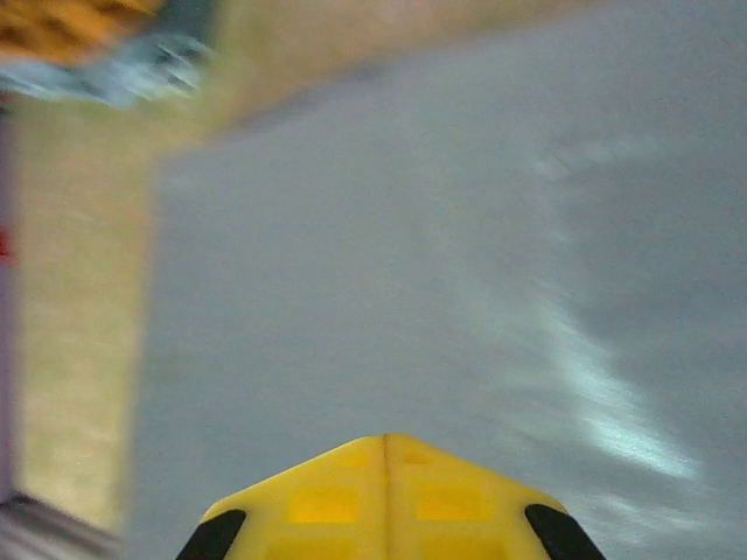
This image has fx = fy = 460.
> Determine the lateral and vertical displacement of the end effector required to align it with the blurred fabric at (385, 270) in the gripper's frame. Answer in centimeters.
0.3cm to the right, then 3.3cm down.
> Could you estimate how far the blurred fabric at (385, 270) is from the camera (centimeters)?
26.4cm.
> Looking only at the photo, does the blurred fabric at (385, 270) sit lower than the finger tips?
No.
